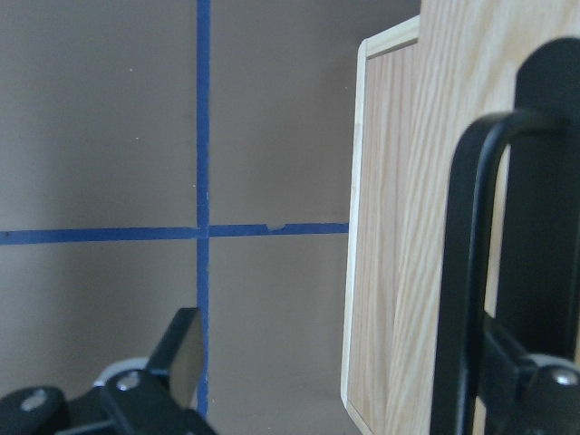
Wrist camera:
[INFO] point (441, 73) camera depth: 22.4cm
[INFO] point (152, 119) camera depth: 31.7cm
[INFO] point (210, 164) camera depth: 33.6cm
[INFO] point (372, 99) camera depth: 33.8cm
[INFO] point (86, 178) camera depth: 31.1cm
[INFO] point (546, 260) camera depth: 13.5cm
